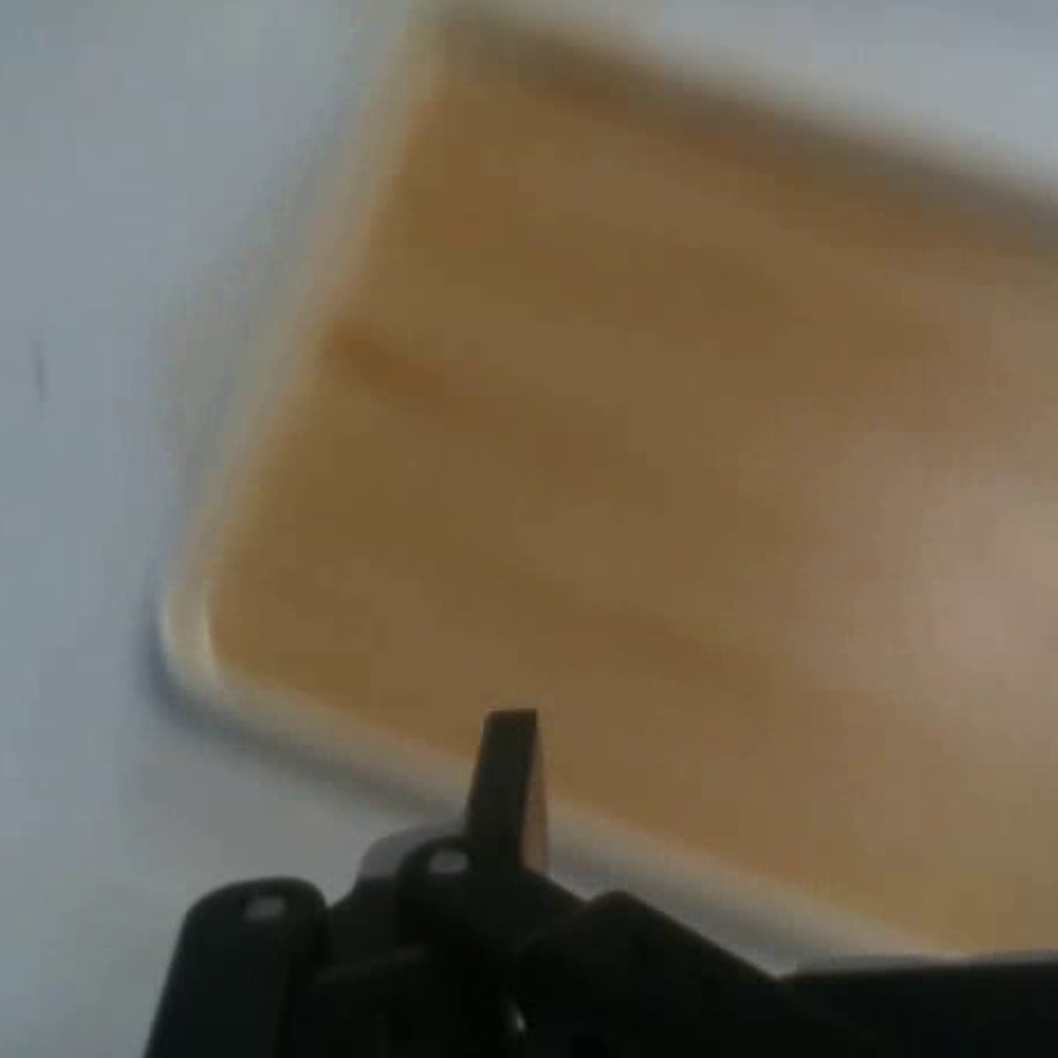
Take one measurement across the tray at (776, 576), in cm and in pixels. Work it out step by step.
True size ≈ 20.1 cm
Edges: (679, 883), (928, 163)
Size in the image = √((928 − 679)² + (883 − 163)²) = 762 px
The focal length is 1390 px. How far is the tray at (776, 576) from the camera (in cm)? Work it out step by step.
Depth = focal length × true size / size in the image = 1390 × 20.1 / 762 = 36.7 cm
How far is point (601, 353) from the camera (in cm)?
36.6
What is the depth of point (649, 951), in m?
0.109
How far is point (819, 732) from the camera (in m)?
0.342
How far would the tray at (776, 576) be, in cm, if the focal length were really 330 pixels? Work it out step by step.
Depth = focal length × true size / size in the image = 330 × 20.1 / 762 = 8.7 cm
